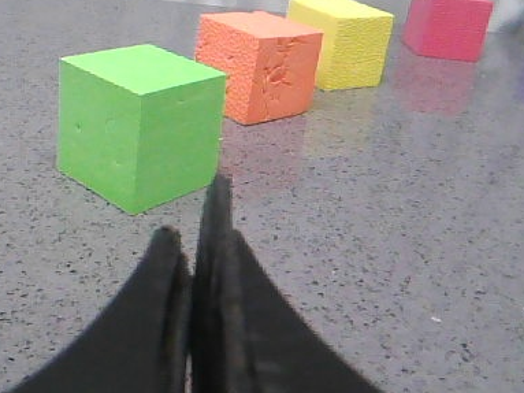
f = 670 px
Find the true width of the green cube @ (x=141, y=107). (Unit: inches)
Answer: 3.2 in
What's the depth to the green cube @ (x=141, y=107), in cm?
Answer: The camera is 29.9 cm from the green cube @ (x=141, y=107).
